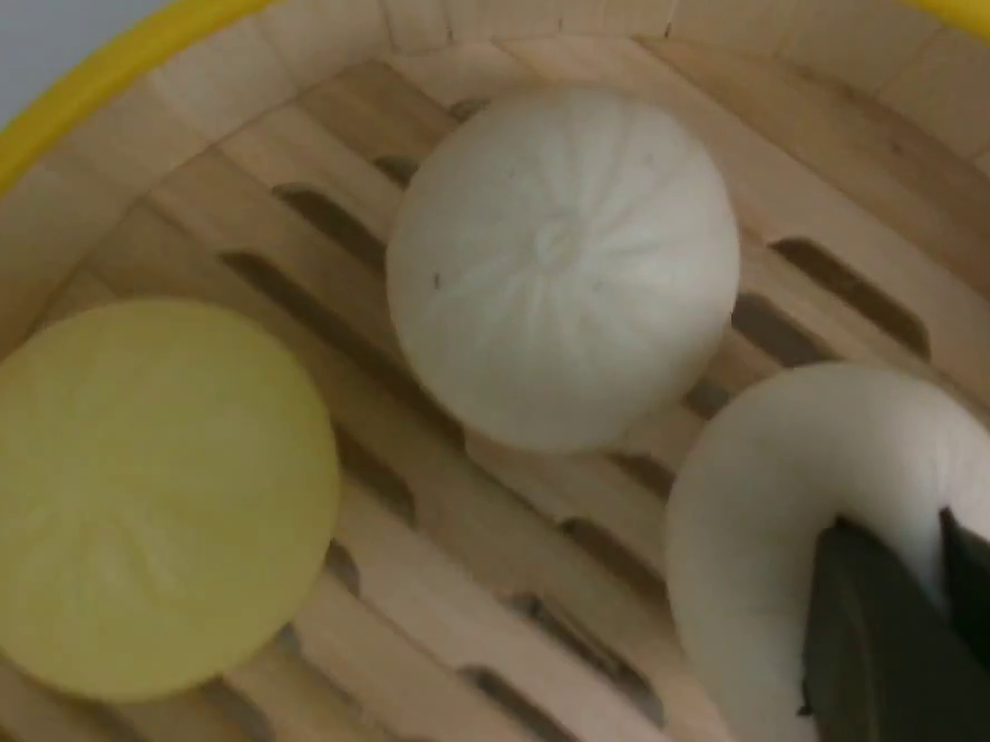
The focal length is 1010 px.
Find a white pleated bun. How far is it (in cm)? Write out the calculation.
Location: (846, 442)
Endpoints: (683, 642), (969, 413)
Span in the image = sqrt((969 - 683)^2 + (642 - 413)^2) = 366 px
Physical span ≈ 4.4 cm
Distance = focal length * physical span / span in the image = 1010 * 4.4 / 366 = 12.1 cm
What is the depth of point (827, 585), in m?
0.102
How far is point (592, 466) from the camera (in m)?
0.167
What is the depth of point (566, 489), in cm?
16.7
